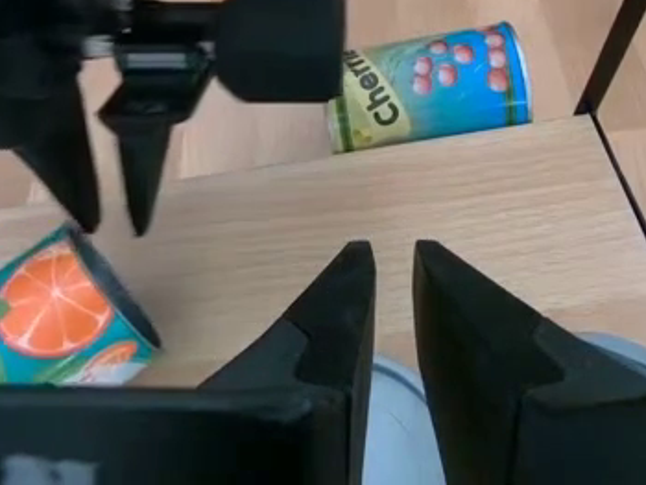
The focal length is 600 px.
The end effector points straight at the grey-topped can at column 641, row 351 after shifting 8.7 centimeters to the right and 6.7 centimeters down.
Along the camera's viewing axis, the blue-and-yellow can at column 430, row 89 is 28.7 centimeters out.
Measured left/right from the fingertips, the blue-and-yellow can at column 430, row 89 sits 3.6 centimeters to the right.
Looking down the gripper's axis, the fingertips are behind the grey-topped can at column 641, row 351 by 6.1 centimeters.
